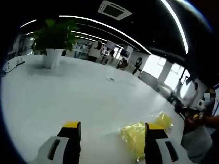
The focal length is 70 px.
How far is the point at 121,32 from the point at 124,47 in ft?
9.47

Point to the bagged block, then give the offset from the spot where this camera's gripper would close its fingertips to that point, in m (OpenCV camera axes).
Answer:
[135, 136], offset (0.050, 0.051, 0.001)

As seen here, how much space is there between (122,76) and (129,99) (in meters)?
0.45

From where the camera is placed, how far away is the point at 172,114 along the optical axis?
407 mm

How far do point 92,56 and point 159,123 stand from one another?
2667 mm

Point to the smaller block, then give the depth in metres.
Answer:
[163, 120], 0.219 metres

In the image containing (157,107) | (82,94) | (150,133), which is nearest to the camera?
(150,133)

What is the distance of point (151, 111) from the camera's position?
33.1 centimetres

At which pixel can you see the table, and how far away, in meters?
(68,88), 0.243 meters

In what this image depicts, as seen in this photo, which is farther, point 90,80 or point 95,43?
point 95,43

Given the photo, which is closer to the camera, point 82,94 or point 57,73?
point 82,94

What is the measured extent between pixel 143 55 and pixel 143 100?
6.21 meters

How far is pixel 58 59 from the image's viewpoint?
1.108 feet

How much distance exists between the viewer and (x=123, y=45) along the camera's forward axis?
6.00 meters

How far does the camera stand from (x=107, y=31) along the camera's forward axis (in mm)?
3791

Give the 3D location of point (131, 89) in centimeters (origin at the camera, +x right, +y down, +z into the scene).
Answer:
(13.2, 0.3, 50.8)

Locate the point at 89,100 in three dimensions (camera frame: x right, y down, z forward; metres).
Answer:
(-0.082, 0.040, 0.239)

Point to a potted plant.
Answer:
[53,37]

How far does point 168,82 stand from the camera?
364.6cm

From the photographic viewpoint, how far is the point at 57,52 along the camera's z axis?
0.29 m

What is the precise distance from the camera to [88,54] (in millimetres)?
2565
